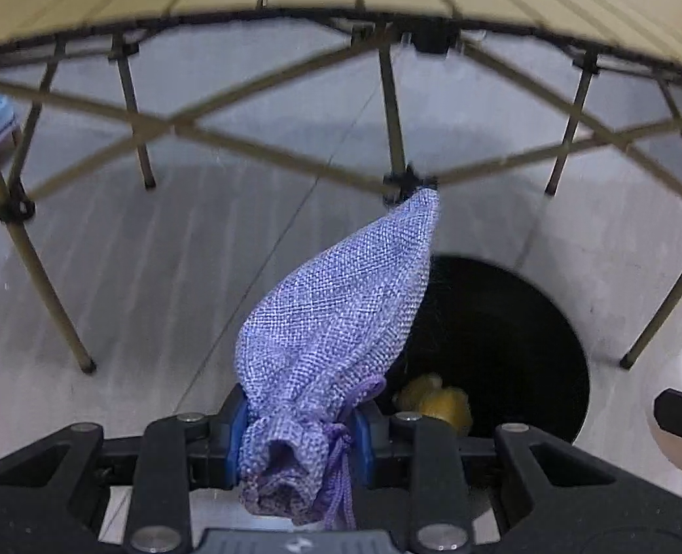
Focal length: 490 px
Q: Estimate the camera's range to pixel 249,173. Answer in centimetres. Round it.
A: 96 centimetres
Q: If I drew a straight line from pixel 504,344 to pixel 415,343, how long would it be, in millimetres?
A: 99 millimetres
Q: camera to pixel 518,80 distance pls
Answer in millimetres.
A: 349 millimetres
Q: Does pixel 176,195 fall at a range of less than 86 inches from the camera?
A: yes
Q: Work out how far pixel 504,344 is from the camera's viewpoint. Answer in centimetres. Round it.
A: 48 centimetres
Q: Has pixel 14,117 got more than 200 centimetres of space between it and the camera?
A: no
